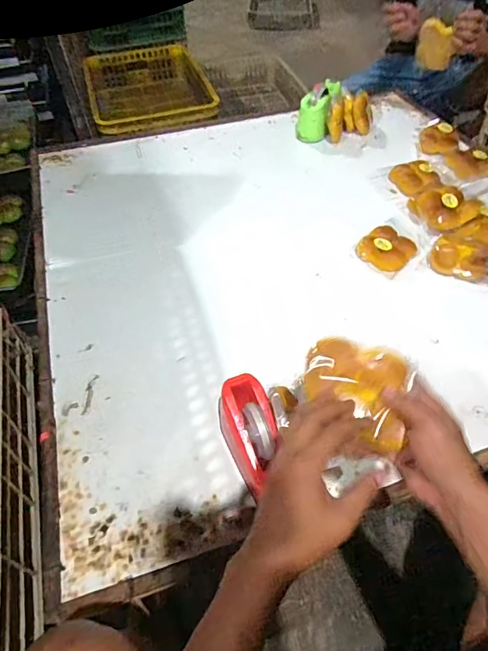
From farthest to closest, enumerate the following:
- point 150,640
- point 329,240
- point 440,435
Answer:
point 329,240
point 150,640
point 440,435

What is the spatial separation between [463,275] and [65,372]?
822 millimetres

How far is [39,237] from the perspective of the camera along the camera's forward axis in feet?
3.488

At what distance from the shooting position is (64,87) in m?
1.556

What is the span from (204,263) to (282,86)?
1.620 metres

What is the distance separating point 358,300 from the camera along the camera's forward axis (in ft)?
2.905

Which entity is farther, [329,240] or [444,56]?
[444,56]

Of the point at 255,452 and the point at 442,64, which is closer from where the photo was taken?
the point at 255,452

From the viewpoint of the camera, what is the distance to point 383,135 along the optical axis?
4.342 ft

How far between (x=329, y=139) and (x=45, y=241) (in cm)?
87.1

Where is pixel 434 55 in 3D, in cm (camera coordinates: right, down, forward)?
(52.9, -74.9, 119.4)

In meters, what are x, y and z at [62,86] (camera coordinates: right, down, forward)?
(-0.657, -0.863, 1.556)

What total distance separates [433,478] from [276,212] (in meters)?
0.871

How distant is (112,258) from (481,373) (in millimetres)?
815

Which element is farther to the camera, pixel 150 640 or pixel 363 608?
pixel 363 608

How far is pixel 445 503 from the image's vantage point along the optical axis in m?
0.390

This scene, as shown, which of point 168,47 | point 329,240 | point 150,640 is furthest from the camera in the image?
point 168,47

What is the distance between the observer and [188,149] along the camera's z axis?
1310 mm

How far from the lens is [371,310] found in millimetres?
871

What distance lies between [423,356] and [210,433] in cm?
43.6

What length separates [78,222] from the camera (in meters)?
1.099

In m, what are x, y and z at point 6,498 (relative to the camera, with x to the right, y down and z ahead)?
(-0.307, 0.223, 0.556)

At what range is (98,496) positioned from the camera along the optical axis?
0.663m
